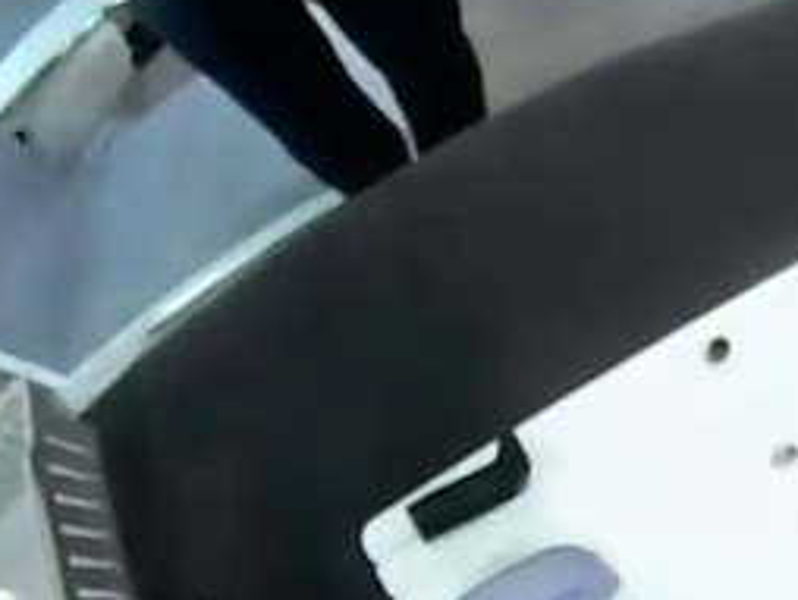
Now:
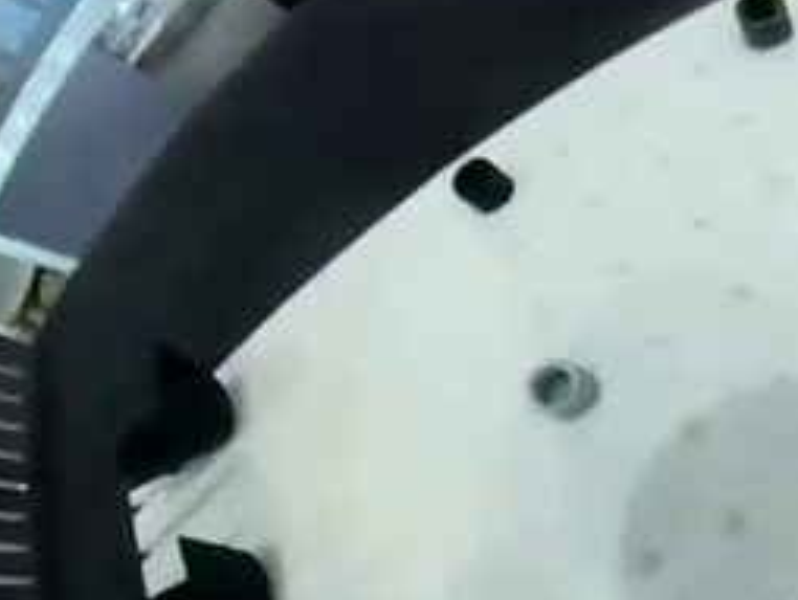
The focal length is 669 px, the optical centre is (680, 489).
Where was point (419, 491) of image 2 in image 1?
[706, 510]
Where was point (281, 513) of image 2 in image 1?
[583, 530]
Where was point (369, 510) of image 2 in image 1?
[669, 524]
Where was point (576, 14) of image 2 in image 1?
[733, 238]
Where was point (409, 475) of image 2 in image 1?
[698, 502]
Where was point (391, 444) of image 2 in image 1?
[681, 487]
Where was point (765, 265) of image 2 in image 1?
out of view
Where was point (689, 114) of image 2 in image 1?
out of view
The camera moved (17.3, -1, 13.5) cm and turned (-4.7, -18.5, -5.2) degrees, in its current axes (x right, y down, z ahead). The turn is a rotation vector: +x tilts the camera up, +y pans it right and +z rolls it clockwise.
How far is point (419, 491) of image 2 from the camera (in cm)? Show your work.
In image 1: (706, 510)
Lens distortion: too large to triangulate
Depth by eye ≈ 15.3 cm
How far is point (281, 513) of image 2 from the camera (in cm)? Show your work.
In image 1: (583, 530)
Lens distortion: too large to triangulate
Depth by eye ≈ 17.0 cm
